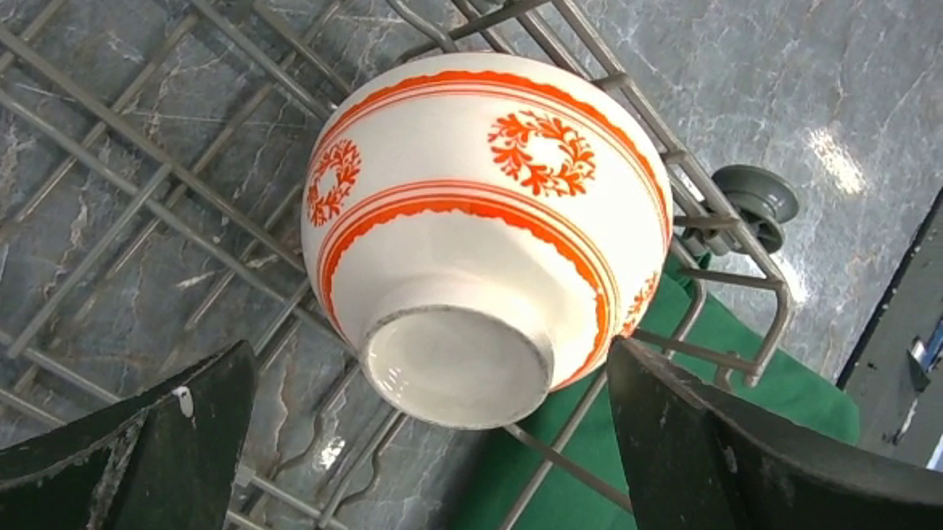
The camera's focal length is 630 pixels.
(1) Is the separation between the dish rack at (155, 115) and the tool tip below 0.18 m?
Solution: Yes
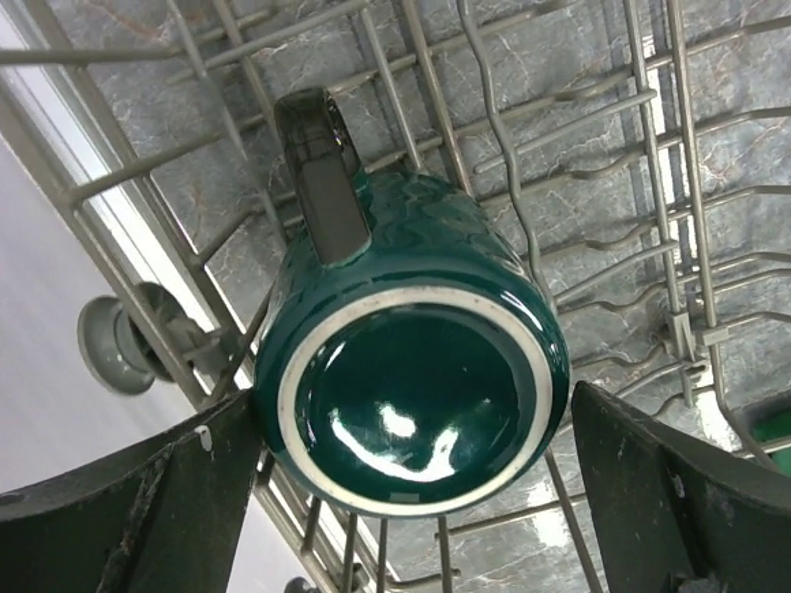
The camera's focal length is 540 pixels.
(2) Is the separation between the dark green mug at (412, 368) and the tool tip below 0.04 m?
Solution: Yes
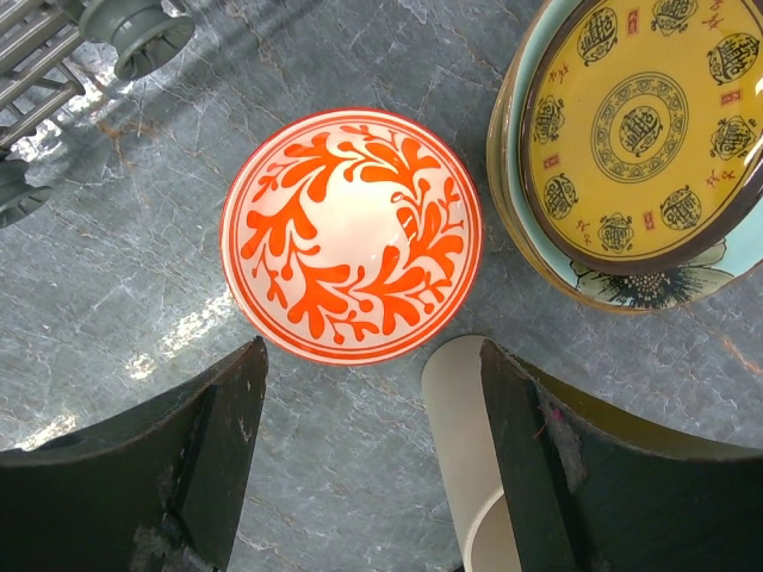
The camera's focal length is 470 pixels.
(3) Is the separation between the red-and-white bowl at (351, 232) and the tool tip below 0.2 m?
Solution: Yes
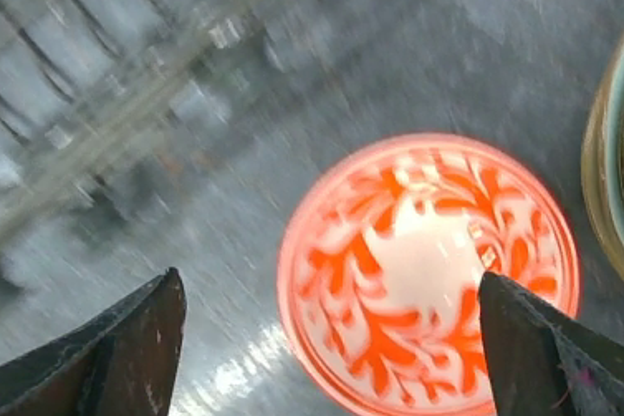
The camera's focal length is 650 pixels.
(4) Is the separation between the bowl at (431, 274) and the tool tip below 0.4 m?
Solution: Yes
